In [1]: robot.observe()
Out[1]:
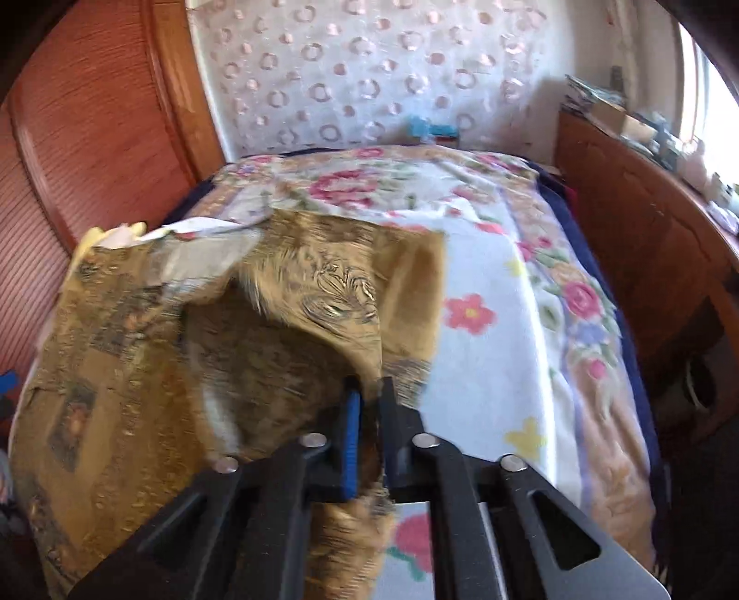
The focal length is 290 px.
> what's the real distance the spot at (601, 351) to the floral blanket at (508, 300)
roughly 430 millimeters
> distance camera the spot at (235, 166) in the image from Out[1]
Estimated at 1131 millimeters.
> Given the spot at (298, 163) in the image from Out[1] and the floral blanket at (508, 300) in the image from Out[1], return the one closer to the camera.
Looks like the floral blanket at (508, 300) in the image from Out[1].
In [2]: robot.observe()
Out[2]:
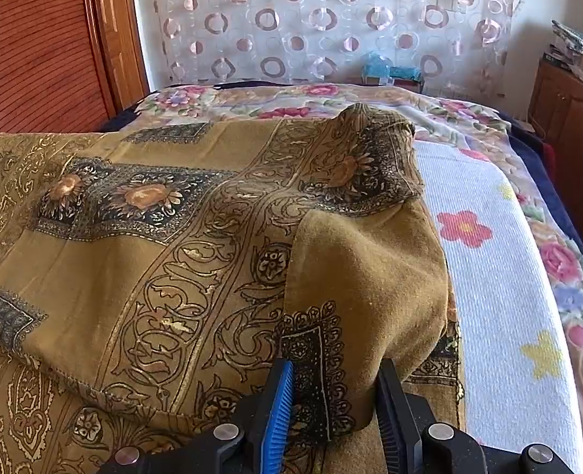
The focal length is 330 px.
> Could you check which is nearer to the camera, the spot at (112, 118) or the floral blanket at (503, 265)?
That's the floral blanket at (503, 265).
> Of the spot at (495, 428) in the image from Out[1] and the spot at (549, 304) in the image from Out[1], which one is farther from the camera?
The spot at (549, 304) in the image from Out[1], by depth.
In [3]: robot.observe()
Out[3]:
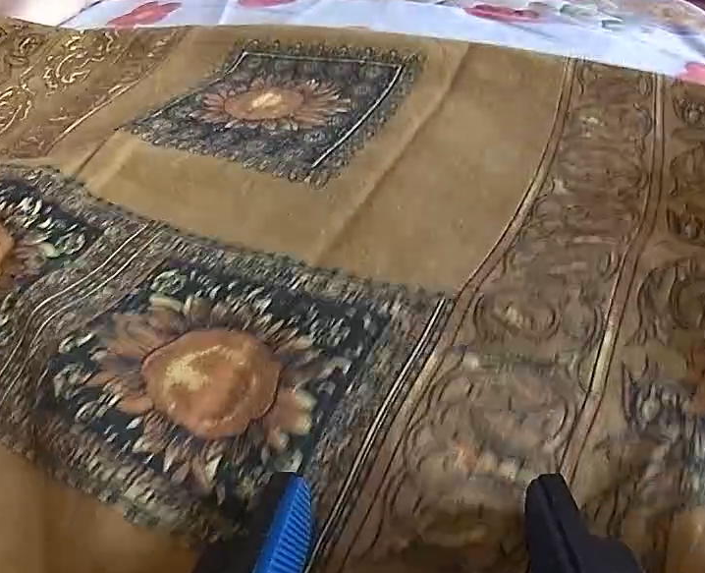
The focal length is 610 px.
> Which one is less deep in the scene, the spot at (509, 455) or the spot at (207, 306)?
The spot at (509, 455) is in front.
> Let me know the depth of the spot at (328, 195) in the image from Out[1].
Close to 880 millimeters.
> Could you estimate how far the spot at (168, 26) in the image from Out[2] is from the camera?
Around 1741 millimeters.
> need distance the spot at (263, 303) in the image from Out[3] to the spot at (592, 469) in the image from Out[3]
They're about 93 millimeters apart.
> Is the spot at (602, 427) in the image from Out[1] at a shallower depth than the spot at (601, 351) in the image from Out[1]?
yes
